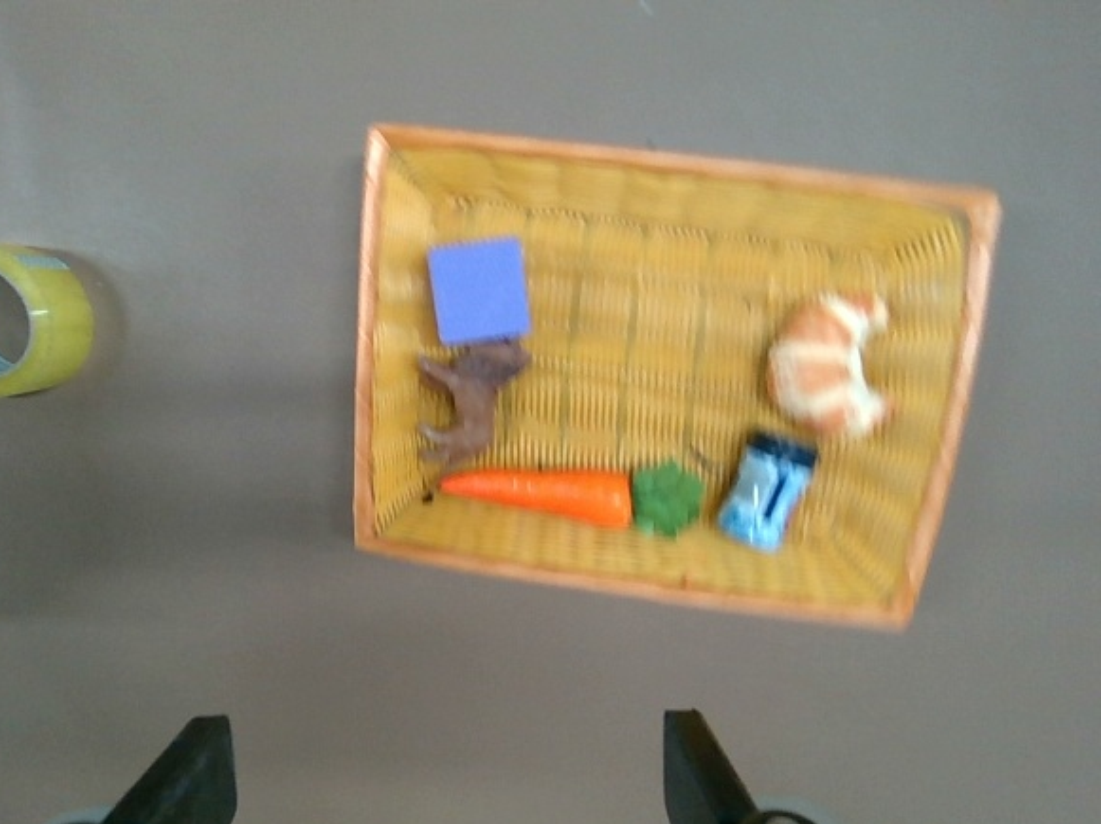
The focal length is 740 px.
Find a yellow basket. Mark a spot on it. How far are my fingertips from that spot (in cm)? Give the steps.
Where the fingertips would meet: pixel (450, 724), depth: about 16.4 cm
Yellow basket: pixel (669, 264), depth: about 51.9 cm
Ahead = object depth - fingertip depth = 51.9 - 16.4 = 35.5 cm
Right of the fingertips: about 13.2 cm
Down from the fingertips: about -19.7 cm
Total distance = sqrt(ahead^2 + right^2 + down^2) = sqrt(35.5^2 + 13.2^2 + (-19.7)^2) = 42.7 cm
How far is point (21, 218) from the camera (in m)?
0.547
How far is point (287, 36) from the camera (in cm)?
50.7
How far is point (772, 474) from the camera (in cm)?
50.1
